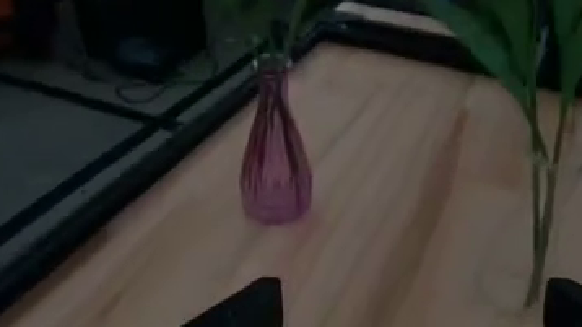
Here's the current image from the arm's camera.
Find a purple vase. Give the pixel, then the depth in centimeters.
column 273, row 163, 47.5 cm

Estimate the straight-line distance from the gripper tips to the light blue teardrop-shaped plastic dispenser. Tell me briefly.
This photo doesn't show any light blue teardrop-shaped plastic dispenser.

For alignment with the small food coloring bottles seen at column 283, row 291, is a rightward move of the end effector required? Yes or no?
I'd need a view that shows the small food coloring bottles, and this one doesn't.

